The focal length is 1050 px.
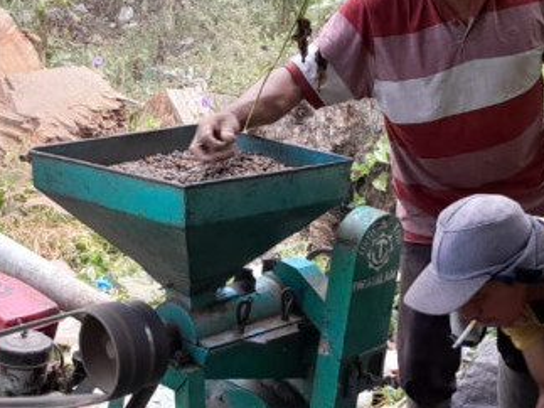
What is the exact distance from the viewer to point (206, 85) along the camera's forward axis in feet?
25.9

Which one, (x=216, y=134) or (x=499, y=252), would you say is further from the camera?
(x=216, y=134)

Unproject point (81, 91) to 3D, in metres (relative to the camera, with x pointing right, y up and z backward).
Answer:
(-1.19, 0.70, -6.64)

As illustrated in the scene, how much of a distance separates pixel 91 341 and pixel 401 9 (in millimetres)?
1290

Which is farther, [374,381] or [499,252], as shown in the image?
[374,381]

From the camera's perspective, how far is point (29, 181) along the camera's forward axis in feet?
20.1

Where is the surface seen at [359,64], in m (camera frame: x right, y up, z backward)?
(0.26, 0.40, -3.09)

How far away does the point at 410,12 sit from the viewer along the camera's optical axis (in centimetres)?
302

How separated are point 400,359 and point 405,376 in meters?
0.06

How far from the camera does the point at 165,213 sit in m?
2.39

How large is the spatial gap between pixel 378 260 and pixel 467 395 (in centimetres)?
163

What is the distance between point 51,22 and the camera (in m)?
9.00

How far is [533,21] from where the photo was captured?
301 cm

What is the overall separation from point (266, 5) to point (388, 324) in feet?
22.3

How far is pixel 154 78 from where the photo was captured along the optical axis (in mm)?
8229

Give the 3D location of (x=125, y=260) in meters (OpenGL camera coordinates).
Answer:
(-0.79, -0.31, -5.71)

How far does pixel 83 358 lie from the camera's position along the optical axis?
8.42 feet

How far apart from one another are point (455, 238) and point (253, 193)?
0.52 m

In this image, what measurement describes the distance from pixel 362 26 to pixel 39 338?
4.33 ft

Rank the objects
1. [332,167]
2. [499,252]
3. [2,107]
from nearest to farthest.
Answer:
1. [499,252]
2. [332,167]
3. [2,107]

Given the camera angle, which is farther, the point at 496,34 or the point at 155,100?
the point at 155,100

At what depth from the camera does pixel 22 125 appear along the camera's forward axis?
6340 millimetres

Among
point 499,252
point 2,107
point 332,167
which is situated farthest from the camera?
point 2,107
